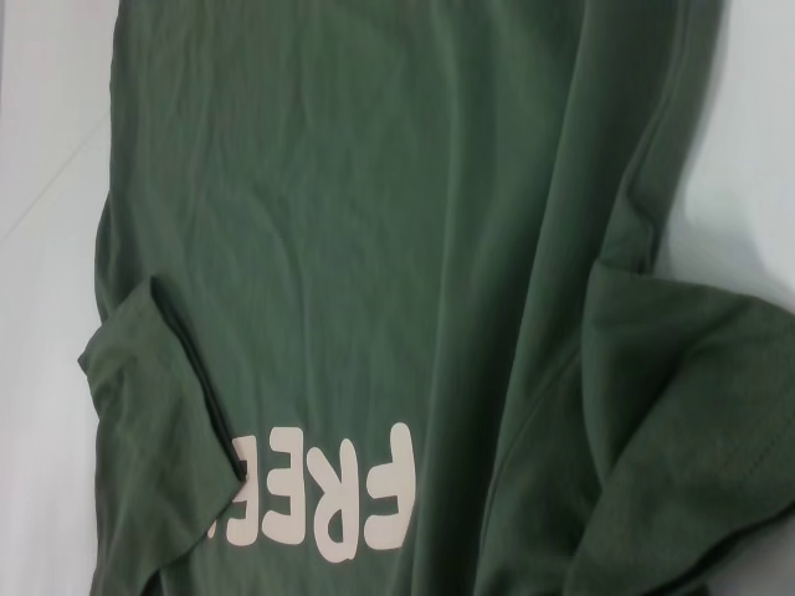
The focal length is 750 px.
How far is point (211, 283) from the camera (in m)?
0.442
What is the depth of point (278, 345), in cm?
37.9
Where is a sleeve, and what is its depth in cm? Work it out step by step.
Location: (169, 471)
Edges: (155, 279), (169, 563)
Span in pixels = √((169 - 155)² + (563 - 279)²) = 284 px
True span ≈ 18.1 cm
Depth = focal length × true span / span in pixels = 750 × 18.1 / 284 = 47.8 cm
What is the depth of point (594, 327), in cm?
22.4
